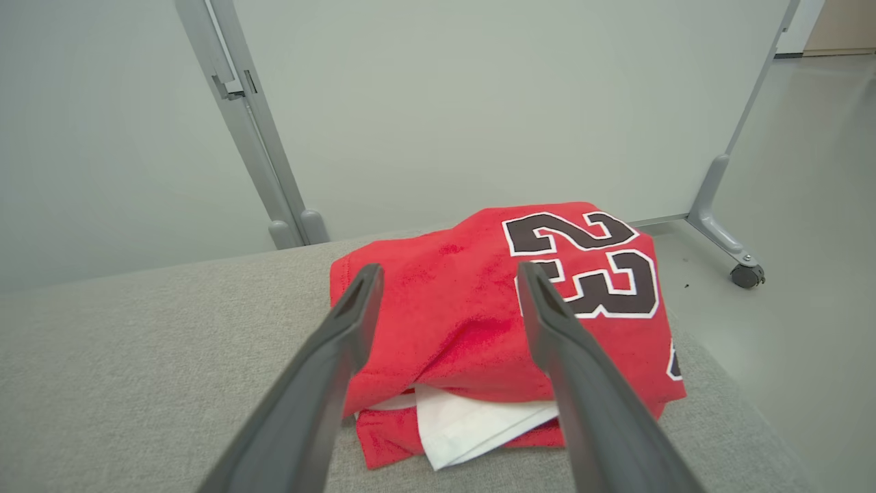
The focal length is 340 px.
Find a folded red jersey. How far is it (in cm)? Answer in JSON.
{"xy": [466, 329], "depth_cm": 18.6}
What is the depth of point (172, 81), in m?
0.487
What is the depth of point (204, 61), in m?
0.479
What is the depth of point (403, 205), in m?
0.671
